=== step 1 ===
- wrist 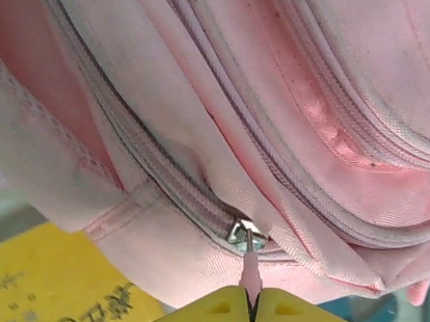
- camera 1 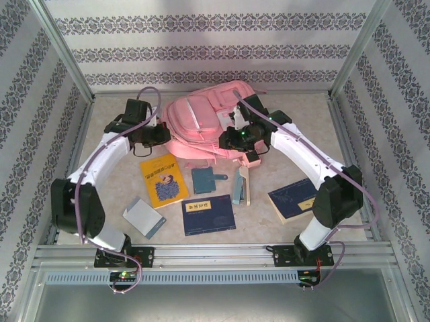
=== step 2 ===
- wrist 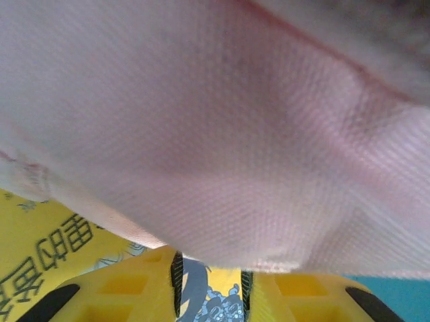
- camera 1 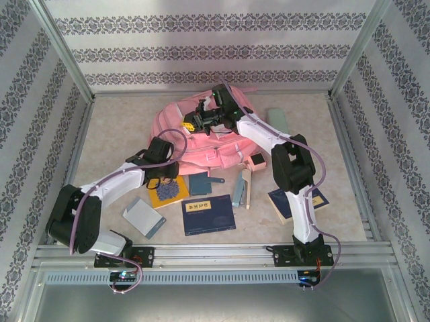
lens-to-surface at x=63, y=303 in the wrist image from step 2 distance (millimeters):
57
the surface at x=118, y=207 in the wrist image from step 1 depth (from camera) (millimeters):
130
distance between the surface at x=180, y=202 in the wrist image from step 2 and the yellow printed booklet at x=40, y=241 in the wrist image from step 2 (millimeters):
103
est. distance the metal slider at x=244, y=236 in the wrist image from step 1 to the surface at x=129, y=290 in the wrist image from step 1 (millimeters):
132
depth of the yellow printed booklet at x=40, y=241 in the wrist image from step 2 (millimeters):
126
